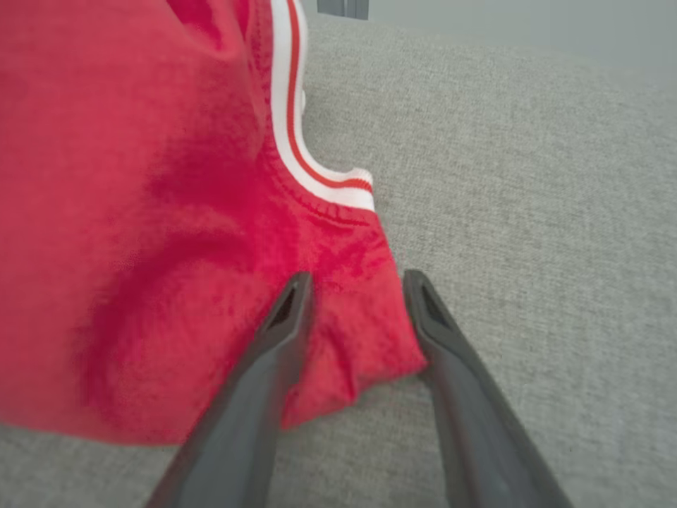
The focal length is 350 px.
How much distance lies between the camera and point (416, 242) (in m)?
0.113

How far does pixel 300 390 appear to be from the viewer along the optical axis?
0.088 meters

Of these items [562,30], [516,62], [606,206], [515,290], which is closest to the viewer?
[515,290]

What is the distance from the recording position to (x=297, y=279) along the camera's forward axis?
0.100 meters

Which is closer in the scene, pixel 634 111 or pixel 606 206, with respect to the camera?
pixel 606 206

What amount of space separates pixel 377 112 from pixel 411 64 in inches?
1.98

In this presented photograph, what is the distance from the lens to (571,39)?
418mm

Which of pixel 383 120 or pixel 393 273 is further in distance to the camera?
pixel 383 120

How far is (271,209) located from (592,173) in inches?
4.92

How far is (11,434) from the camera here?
8.3 cm

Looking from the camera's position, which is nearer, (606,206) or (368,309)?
(368,309)

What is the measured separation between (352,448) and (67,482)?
6.6 cm

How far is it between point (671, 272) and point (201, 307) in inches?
5.88

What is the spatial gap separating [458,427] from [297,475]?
0.128ft

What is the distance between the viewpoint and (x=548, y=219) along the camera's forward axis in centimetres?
12.1

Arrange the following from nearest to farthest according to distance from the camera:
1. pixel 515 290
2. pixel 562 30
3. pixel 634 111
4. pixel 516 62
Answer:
1. pixel 515 290
2. pixel 634 111
3. pixel 516 62
4. pixel 562 30

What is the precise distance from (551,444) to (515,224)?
6.8 cm

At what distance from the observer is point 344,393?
0.087 m

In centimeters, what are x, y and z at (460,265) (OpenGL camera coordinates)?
(3.8, -0.4, -10.9)

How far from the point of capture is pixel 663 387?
0.296 feet

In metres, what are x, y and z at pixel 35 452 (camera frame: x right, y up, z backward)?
(-0.072, -0.047, -0.081)

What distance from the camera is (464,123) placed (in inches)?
5.86

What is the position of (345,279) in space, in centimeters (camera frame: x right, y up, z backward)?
(0.2, -0.8, -10.5)
